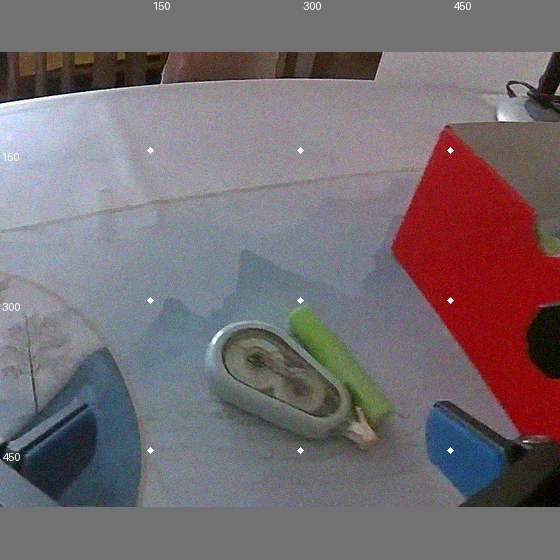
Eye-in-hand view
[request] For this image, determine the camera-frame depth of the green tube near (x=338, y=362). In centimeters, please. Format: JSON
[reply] {"value_cm": 28.0}
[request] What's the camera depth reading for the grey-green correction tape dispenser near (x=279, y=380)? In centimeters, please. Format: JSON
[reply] {"value_cm": 26.6}
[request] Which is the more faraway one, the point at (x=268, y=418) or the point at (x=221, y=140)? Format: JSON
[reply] {"value": "point at (x=221, y=140)"}
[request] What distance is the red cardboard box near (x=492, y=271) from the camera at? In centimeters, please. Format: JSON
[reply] {"value_cm": 28.9}
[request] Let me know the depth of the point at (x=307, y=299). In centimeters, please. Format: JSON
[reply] {"value_cm": 32.9}
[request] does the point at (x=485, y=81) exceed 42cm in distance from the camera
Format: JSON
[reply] {"value": true}
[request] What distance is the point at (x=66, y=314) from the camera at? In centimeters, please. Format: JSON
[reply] {"value_cm": 28.5}
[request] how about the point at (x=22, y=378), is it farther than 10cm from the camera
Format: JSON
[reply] {"value": true}
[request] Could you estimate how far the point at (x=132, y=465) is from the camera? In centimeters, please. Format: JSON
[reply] {"value_cm": 23.2}
